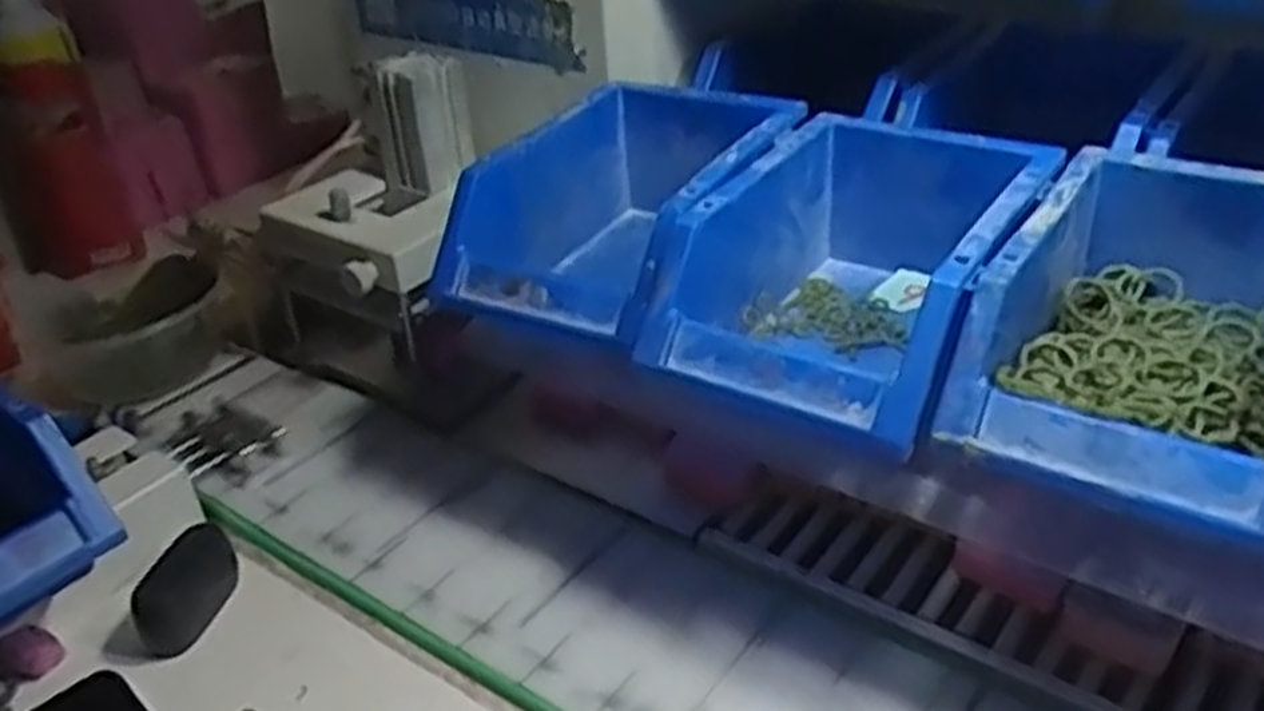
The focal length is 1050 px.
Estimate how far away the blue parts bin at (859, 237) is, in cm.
46.1
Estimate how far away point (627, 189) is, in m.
0.499
